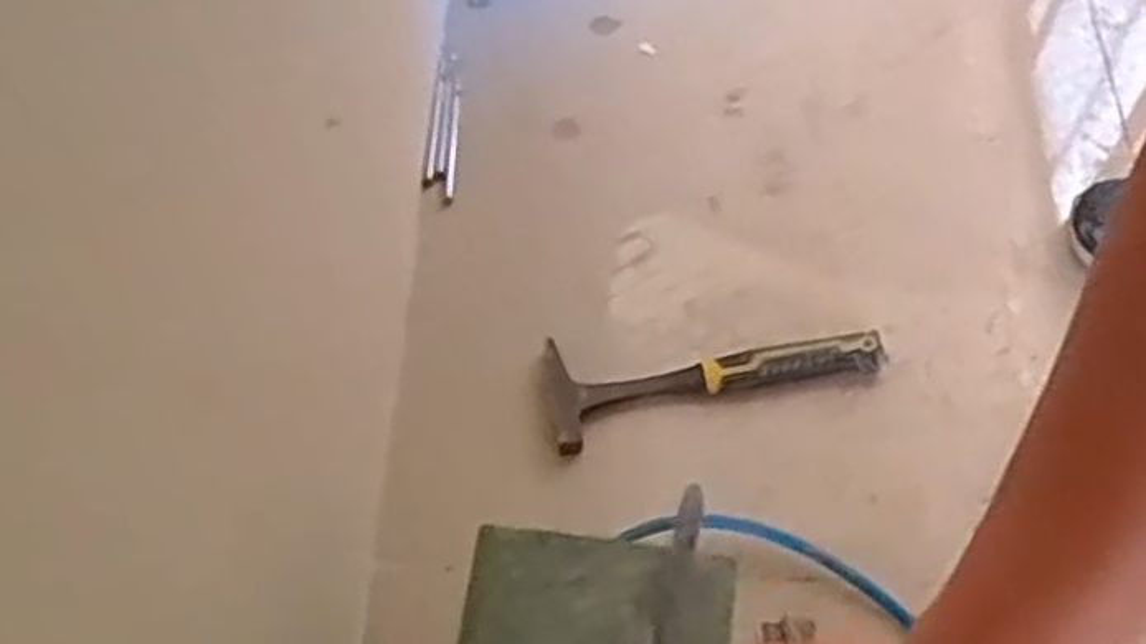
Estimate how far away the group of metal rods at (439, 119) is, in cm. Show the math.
Opposite edges: (453, 53), (442, 203)
True span parallel to the image plane: about 13.9 cm
Span in the image = sqrt((453 - 442)^2 + (203 - 53)^2) = 150 px
Focal length: about 1120 px
Distance = focal length * true span / span in the image = 1120 * 13.9 / 150 = 103.8 cm
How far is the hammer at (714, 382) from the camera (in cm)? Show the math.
Opposite edges: (542, 365), (886, 358)
True span parallel to the image plane: about 27.2 cm
Span in the image = sqrt((886 - 542)^2 + (365 - 358)^2) = 344 px
Distance = focal length * true span / span in the image = 1120 * 27.2 / 344 = 88.6 cm
